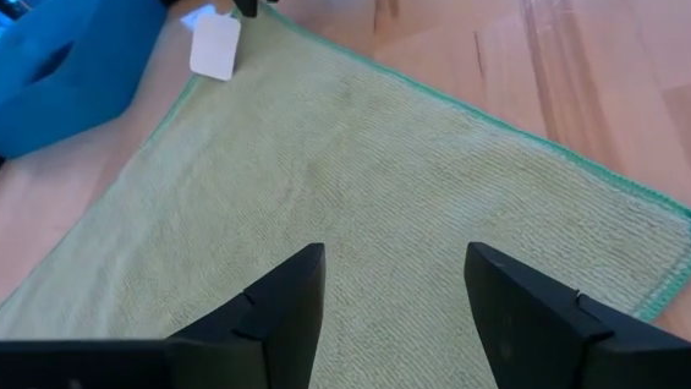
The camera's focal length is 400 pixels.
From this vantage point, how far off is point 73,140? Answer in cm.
44.8 cm
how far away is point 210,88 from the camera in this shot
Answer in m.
0.354 m
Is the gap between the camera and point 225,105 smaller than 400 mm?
Yes
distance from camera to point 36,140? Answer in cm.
46.4 cm
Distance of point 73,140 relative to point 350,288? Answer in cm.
41.1 cm
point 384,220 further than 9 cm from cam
Yes
